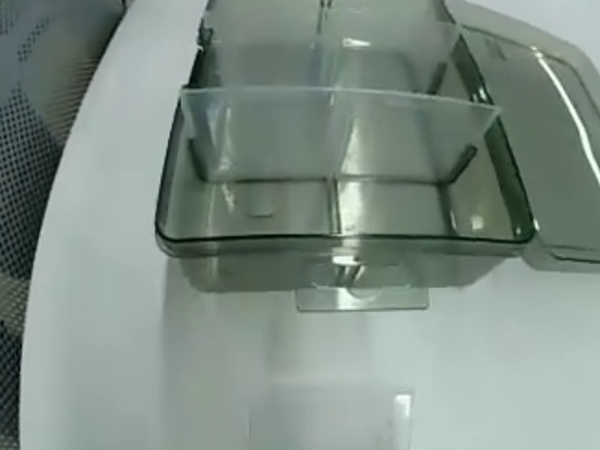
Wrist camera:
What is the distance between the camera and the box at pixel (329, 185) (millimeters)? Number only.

167

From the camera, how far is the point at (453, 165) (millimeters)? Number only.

160

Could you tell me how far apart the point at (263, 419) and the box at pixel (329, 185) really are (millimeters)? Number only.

98

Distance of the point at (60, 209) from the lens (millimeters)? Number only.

161

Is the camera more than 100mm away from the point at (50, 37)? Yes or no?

Yes

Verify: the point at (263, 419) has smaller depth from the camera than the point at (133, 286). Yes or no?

Yes

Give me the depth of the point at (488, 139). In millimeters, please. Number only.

138

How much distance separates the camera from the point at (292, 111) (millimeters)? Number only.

134

